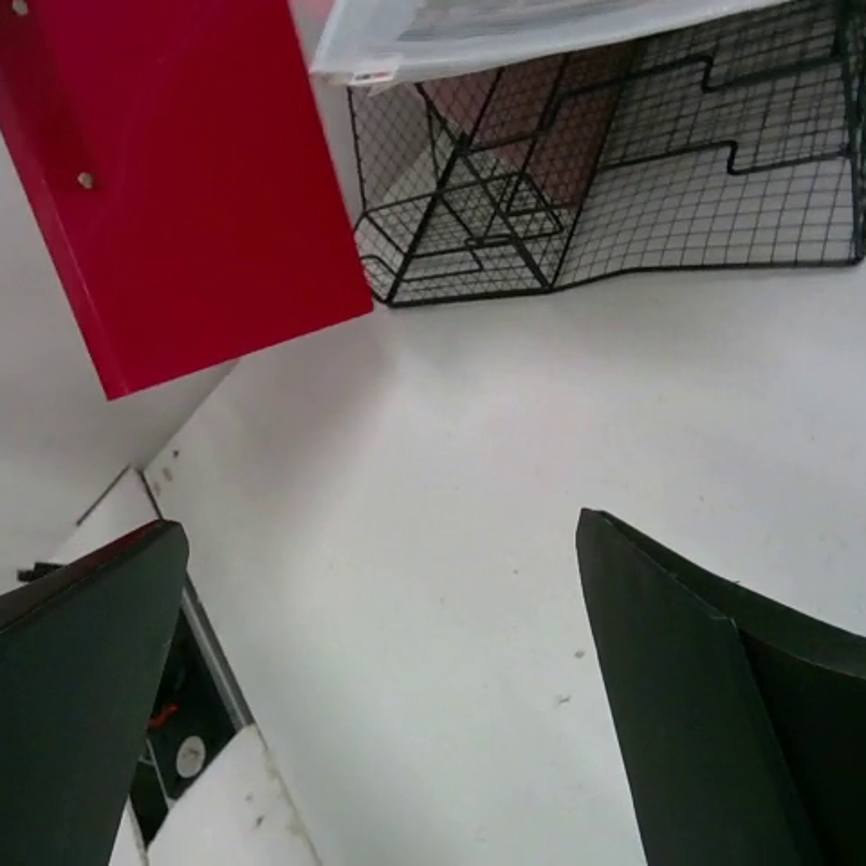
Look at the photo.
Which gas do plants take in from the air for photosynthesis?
Carbon dioxide
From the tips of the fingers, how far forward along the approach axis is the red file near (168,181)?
26.4 centimetres
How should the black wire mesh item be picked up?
Grip a thick frame wire gently
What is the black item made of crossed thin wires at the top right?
A wire mesh basket or organizer
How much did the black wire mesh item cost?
Can't tell from the photo
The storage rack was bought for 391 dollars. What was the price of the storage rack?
391 dollars
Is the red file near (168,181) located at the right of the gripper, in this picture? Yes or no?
No
